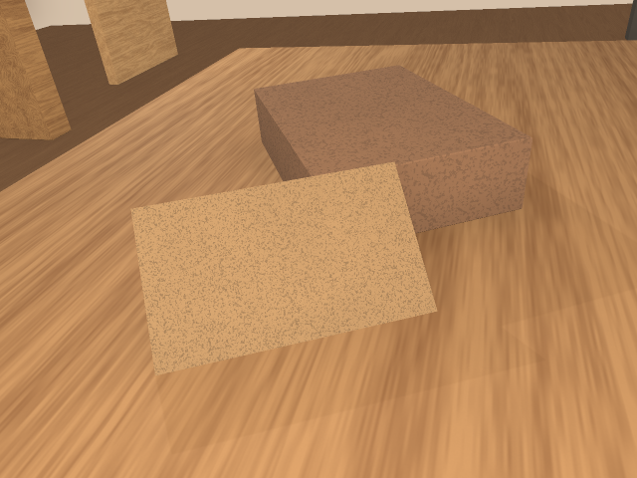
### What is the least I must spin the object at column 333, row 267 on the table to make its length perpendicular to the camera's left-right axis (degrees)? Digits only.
80

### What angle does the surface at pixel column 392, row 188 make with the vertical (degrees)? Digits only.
47

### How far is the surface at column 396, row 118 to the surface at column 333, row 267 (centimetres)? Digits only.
16.2

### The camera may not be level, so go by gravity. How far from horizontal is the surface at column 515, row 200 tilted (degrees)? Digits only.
90

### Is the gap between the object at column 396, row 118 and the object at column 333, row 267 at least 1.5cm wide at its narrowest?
no

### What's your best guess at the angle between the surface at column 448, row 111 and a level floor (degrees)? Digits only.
0

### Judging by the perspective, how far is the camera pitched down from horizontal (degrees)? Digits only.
33

